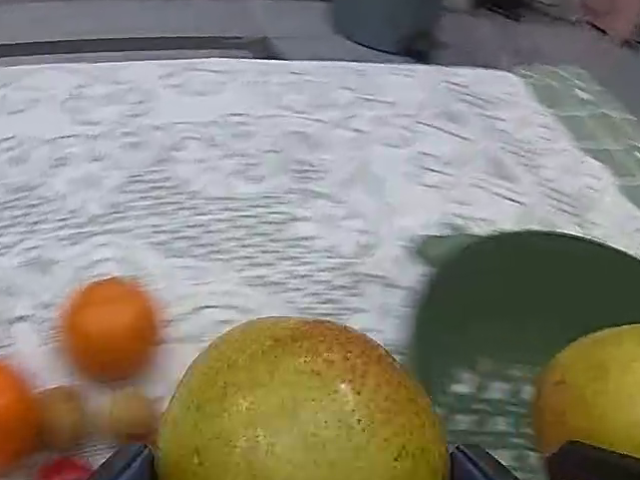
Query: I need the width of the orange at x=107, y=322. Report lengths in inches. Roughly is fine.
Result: About 2 inches.
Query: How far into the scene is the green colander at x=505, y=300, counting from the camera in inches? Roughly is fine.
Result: About 14 inches.
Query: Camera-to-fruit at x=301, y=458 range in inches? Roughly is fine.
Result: About 5 inches.
